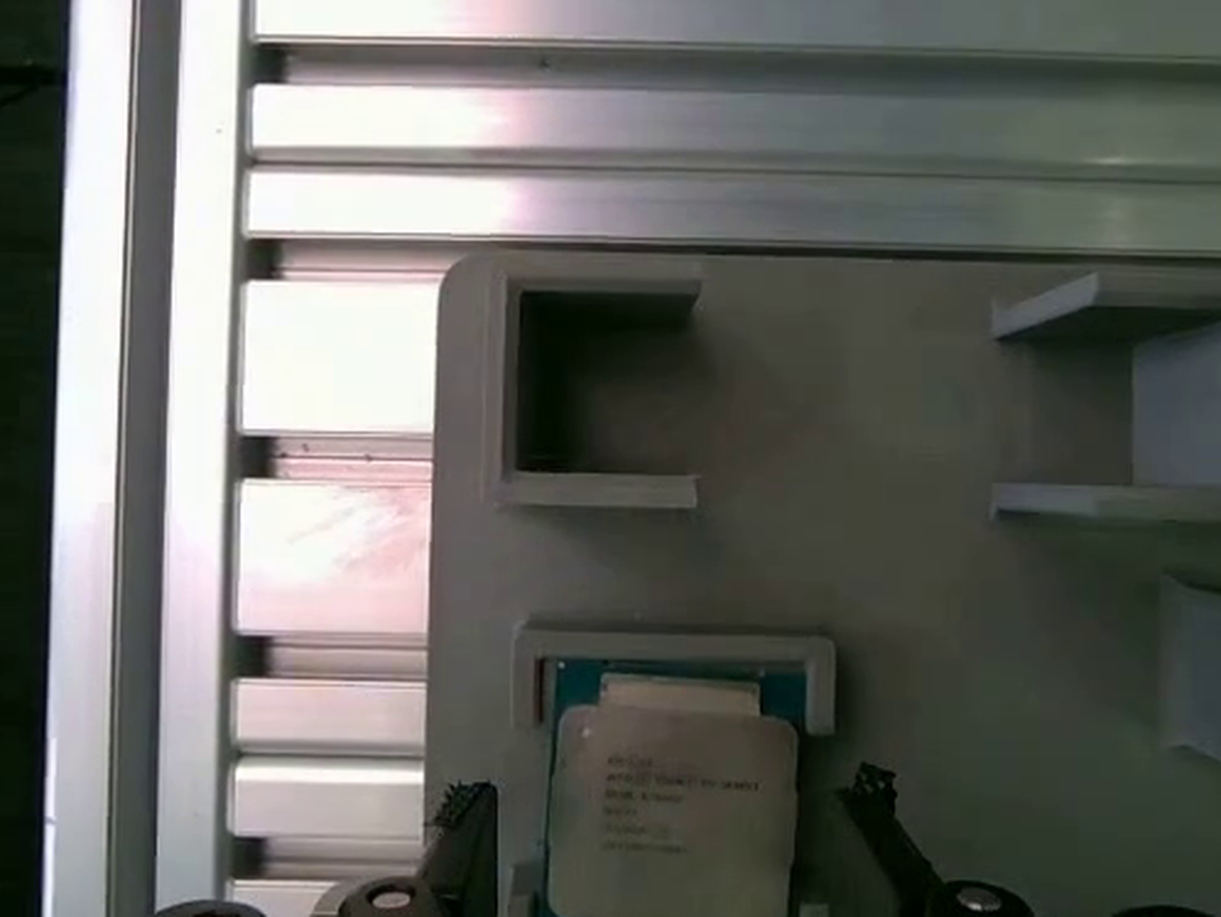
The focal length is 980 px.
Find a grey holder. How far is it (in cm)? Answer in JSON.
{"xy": [1214, 422], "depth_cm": 16.2}
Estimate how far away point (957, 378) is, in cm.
18.7
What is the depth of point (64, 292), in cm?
19.4
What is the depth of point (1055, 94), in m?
0.196
